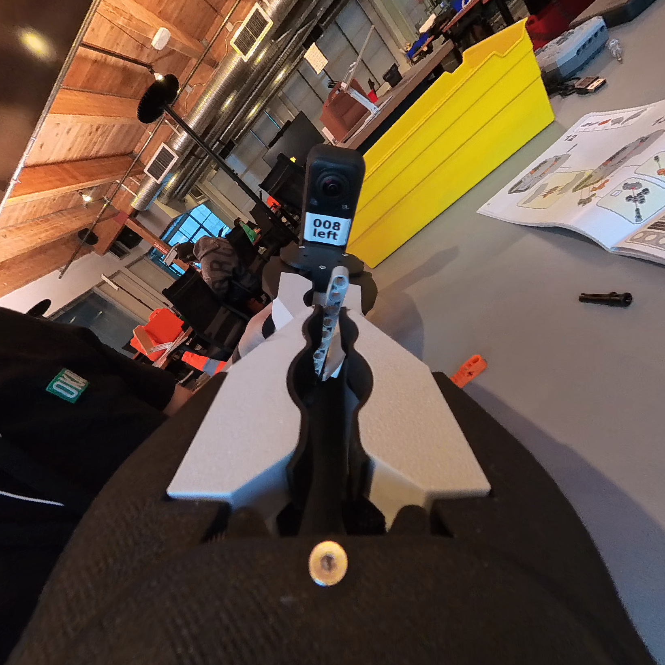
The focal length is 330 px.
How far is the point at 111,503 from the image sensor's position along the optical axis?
2.45 inches

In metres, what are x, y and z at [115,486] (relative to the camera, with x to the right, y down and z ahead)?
(-0.043, 0.031, 0.065)

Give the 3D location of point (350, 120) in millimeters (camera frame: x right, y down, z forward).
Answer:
(145, -1580, 2464)

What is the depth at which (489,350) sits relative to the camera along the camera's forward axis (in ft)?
0.711

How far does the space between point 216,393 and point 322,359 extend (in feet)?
0.296

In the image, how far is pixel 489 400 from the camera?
192 millimetres

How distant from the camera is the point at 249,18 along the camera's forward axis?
4663mm

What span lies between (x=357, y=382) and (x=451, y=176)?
384 mm

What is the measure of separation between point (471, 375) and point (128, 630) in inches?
8.09

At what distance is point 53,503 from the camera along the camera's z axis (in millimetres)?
244

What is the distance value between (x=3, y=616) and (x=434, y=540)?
11.77 inches

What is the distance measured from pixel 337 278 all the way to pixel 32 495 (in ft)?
0.924

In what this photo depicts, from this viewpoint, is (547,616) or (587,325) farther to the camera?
(587,325)

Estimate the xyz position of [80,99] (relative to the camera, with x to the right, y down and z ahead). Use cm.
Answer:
(-297.0, -275.3, 393.5)

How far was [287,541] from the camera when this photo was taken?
5.3cm

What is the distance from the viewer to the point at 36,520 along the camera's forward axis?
0.237 m

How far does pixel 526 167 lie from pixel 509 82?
0.295 feet

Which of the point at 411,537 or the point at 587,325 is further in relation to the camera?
the point at 587,325

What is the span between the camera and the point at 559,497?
6.2 cm

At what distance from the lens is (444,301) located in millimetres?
291
